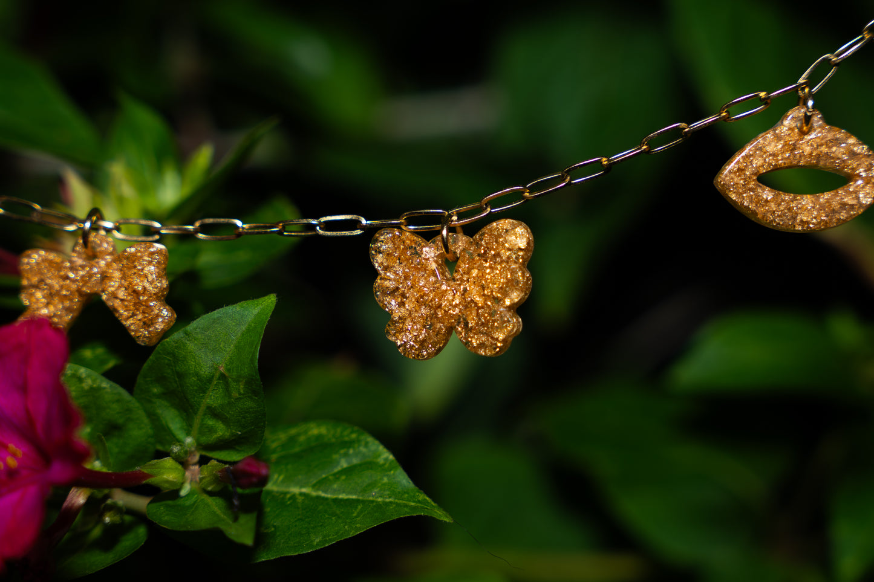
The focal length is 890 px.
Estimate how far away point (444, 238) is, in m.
0.09
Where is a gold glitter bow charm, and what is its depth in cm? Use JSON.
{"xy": [456, 291], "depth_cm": 8.6}
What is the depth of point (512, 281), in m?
0.09
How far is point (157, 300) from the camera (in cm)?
8.3
